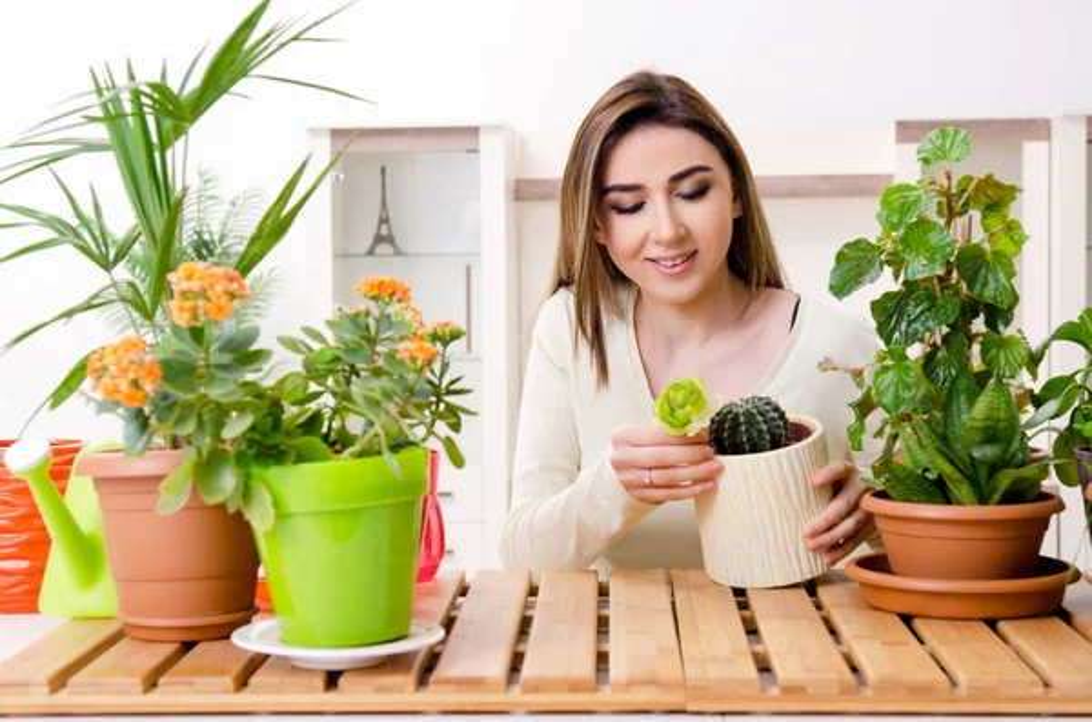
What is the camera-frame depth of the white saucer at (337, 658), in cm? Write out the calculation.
Edges: (229, 638), (441, 641)
Physical size across the line of sight ≈ 18.7 cm
Apparent size = √((441 - 229)² + (641 - 638)²) = 212 px
Focal length ≈ 1320 px
Distance from the camera = focal length × physical size / apparent size = 1320 × 18.7 / 212 = 116.4 cm
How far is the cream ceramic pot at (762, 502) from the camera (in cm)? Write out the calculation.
Edges: (790, 417), (790, 586)
Physical size across the line of sight ≈ 19.0 cm
Apparent size = 586 - 417 = 169 px
Distance from the camera = focal length × physical size / apparent size = 1320 × 19.0 / 169 = 148.4 cm
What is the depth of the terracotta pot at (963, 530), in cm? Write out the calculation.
Edges: (863, 507), (1064, 507)
Physical size across the line of sight ≈ 20.4 cm
Apparent size = 1064 - 863 = 201 px
Distance from the camera = focal length × physical size / apparent size = 1320 × 20.4 / 201 = 134.0 cm
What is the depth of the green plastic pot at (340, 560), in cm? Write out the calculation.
Edges: (337, 459), (337, 648)
Physical size across the line of sight ≈ 16.5 cm
Apparent size = 648 - 459 = 189 px
Distance from the camera = focal length × physical size / apparent size = 1320 × 16.5 / 189 = 115.2 cm
